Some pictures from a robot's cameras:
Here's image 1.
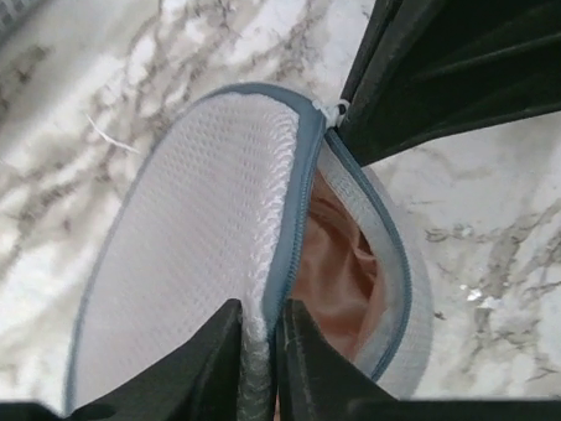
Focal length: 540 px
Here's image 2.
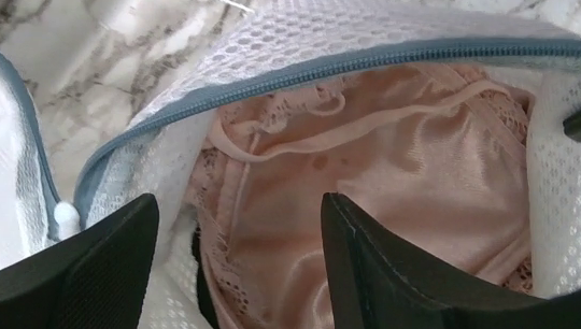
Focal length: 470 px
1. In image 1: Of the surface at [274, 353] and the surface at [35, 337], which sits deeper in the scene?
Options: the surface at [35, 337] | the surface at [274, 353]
the surface at [35, 337]
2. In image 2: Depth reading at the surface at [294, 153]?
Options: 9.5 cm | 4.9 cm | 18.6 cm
18.6 cm
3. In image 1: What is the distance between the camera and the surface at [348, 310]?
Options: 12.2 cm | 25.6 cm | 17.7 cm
17.7 cm
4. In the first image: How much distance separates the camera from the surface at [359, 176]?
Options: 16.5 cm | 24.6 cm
16.5 cm
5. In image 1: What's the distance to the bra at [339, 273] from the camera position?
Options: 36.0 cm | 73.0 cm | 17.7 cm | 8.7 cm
17.7 cm
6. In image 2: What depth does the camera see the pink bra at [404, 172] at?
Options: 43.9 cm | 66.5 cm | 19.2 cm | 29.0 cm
19.2 cm
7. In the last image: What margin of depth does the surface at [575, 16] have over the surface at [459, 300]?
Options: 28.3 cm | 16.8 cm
16.8 cm
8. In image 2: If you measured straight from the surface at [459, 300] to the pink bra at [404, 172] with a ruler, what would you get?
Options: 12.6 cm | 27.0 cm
12.6 cm
